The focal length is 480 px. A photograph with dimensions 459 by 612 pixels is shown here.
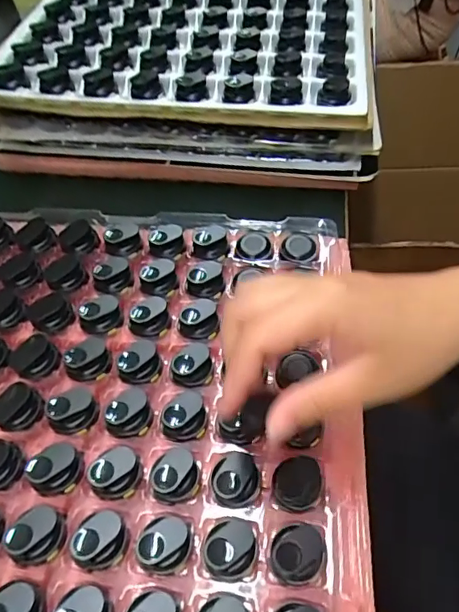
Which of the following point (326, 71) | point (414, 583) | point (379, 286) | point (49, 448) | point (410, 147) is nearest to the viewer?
point (379, 286)

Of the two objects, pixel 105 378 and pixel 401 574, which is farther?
pixel 401 574

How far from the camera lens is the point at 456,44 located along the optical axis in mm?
1112

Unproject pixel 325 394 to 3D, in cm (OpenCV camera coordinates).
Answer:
(4.5, 4.2, 22.5)

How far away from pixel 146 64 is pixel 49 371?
0.952 feet

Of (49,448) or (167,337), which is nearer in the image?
(49,448)

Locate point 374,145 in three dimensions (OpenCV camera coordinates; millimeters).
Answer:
(131, -144, 430)

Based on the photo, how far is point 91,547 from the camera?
0.26m

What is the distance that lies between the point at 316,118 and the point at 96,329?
0.25 m

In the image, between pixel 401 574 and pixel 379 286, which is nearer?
pixel 379 286

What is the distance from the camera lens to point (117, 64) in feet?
1.52

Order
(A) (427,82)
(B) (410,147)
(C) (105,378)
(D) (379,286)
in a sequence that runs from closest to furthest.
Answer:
(D) (379,286) → (C) (105,378) → (A) (427,82) → (B) (410,147)

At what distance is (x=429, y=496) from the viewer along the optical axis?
406mm

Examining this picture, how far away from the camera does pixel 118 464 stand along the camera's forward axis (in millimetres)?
287

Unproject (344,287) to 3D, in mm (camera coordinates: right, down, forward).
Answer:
(54, -9, 224)

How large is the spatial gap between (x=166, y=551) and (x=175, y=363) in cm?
11.3

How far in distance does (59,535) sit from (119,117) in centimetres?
34.1

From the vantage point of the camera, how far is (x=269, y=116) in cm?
41.8

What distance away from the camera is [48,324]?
0.36 m

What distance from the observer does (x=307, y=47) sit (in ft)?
1.60

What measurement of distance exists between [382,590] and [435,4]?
1.09 m

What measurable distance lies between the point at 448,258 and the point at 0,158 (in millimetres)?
497

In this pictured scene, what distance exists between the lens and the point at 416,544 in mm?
400
